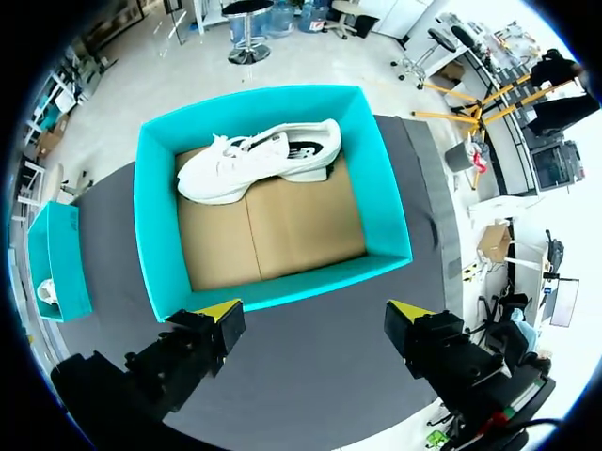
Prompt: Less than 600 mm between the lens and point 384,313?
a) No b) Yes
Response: b

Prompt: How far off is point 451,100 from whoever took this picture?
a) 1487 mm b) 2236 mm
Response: a

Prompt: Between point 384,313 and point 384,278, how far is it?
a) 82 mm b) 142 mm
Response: a

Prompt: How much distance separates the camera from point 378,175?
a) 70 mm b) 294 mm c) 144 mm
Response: b

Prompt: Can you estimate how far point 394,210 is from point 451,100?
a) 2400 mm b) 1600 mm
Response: a

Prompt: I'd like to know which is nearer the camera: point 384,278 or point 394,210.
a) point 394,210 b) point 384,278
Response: a

